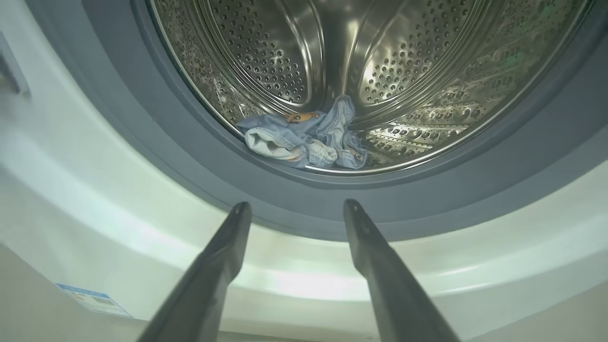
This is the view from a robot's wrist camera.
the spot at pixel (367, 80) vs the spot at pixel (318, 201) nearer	The spot at pixel (318, 201)
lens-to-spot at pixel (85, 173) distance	6.2 inches
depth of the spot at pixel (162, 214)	7.3 inches
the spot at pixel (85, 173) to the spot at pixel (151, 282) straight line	5.6 inches
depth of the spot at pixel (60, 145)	5.6 inches
